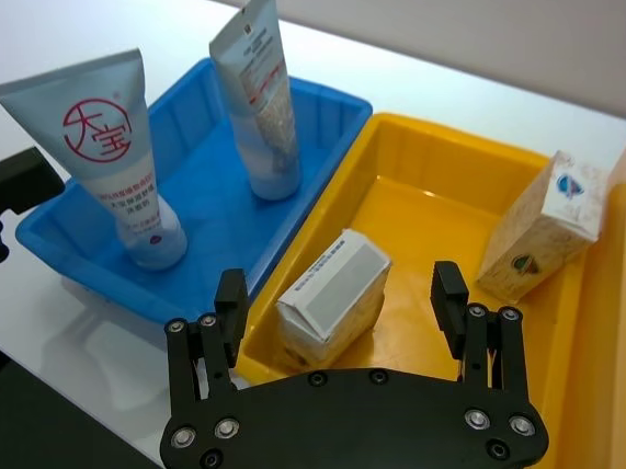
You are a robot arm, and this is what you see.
Prompt: closest to cam between the spot at column 332, row 105 and the spot at column 575, row 396?
Response: the spot at column 575, row 396

Prompt: What distance separates the spot at column 145, row 286 from the camera in millimetres? No need to be exact.
Response: approx. 352 millimeters

Prompt: Which of the spot at column 273, row 228 and the spot at column 528, row 238 is the camera farther from?
Response: the spot at column 273, row 228

Prompt: What depth does the camera see the spot at column 321, row 140 at in millimetres? No need to be exact.
Response: approx. 411 millimeters

